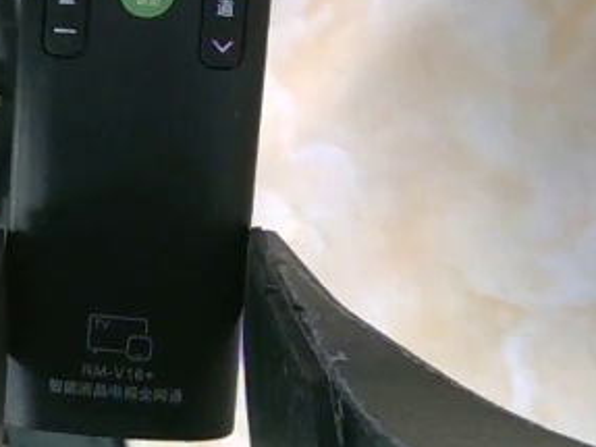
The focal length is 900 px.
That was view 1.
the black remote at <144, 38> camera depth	5 inches
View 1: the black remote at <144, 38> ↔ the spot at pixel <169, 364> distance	2 inches
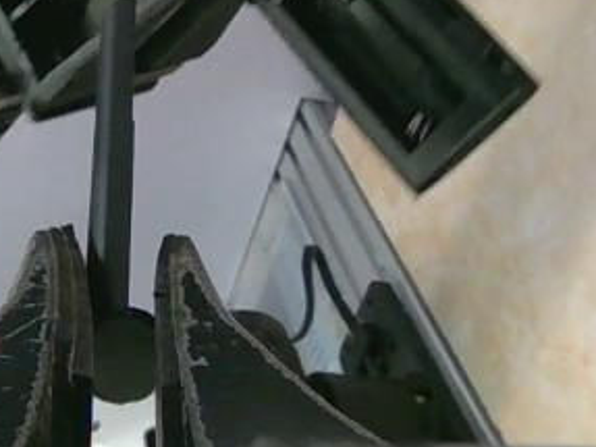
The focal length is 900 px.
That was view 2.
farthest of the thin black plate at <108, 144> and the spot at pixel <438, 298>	the spot at pixel <438, 298>
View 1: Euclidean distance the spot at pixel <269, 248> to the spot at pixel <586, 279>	4 inches
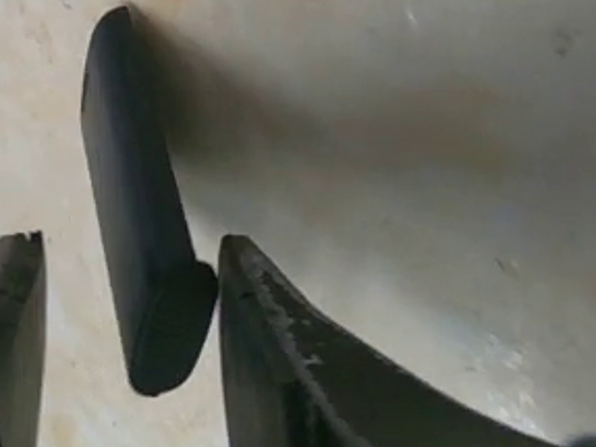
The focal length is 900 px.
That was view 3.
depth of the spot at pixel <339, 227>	6 inches
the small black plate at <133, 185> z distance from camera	6 inches
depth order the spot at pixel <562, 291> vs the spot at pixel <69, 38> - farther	the spot at pixel <69, 38>
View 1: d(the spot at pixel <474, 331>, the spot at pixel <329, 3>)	4 inches
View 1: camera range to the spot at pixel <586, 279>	8 inches
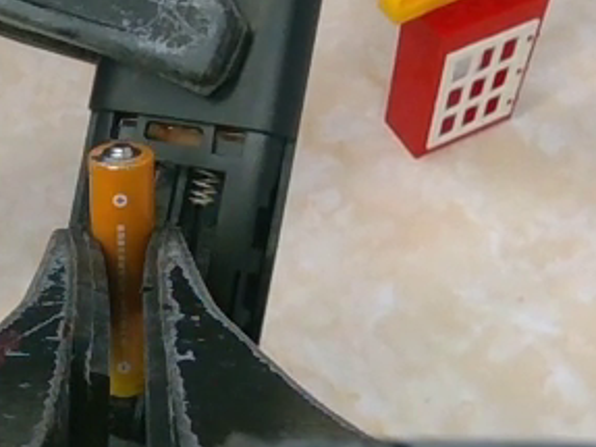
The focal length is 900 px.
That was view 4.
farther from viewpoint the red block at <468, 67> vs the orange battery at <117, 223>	the red block
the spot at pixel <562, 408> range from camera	17 inches
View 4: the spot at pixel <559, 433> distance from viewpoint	17 inches
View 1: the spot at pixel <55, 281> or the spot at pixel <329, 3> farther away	the spot at pixel <329, 3>
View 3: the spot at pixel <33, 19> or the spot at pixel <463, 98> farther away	the spot at pixel <33, 19>
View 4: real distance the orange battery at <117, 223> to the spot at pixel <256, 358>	2 inches
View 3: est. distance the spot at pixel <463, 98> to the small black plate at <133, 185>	2 inches
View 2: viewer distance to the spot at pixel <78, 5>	9 inches
